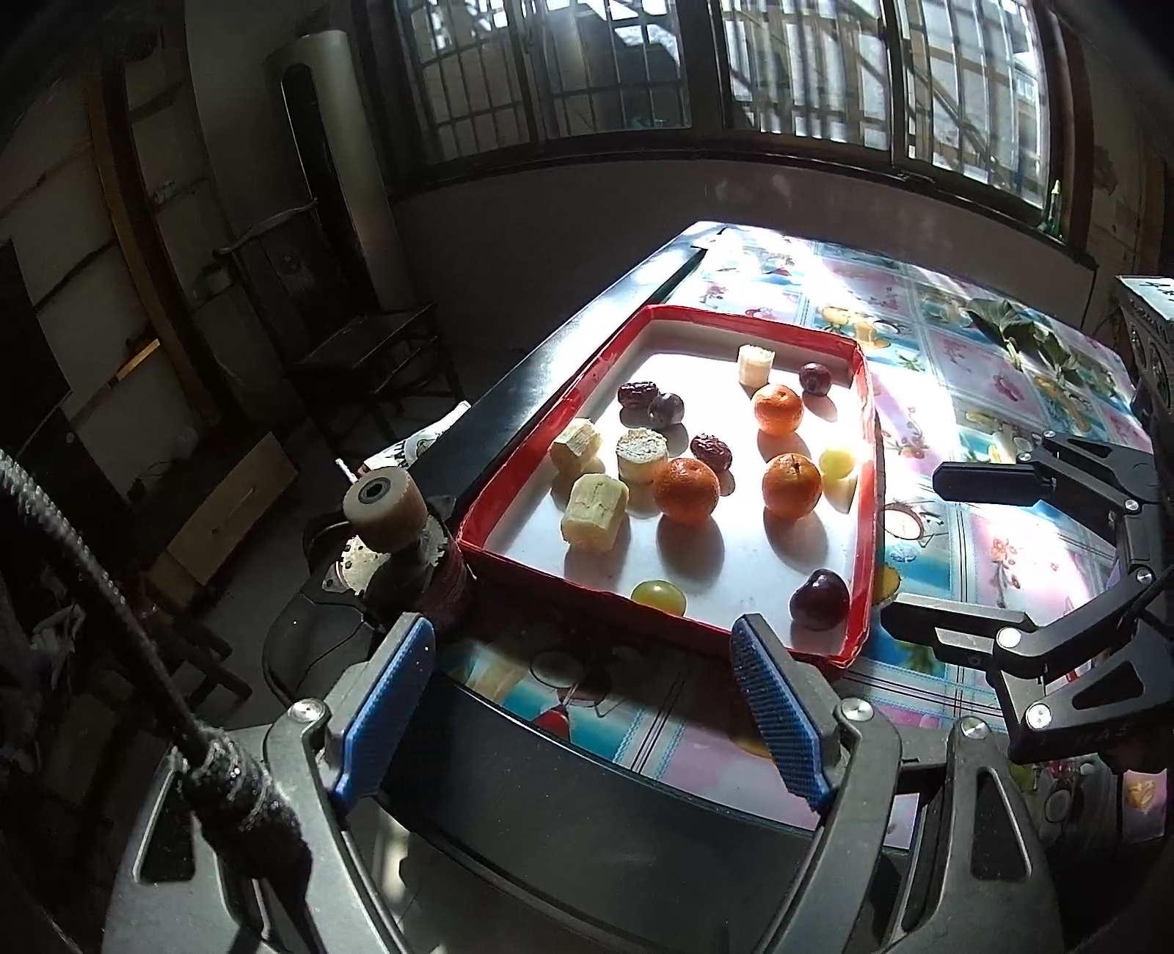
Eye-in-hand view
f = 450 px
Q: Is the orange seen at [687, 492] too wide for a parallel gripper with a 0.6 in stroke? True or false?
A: True
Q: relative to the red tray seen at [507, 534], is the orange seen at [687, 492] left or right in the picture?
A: Right
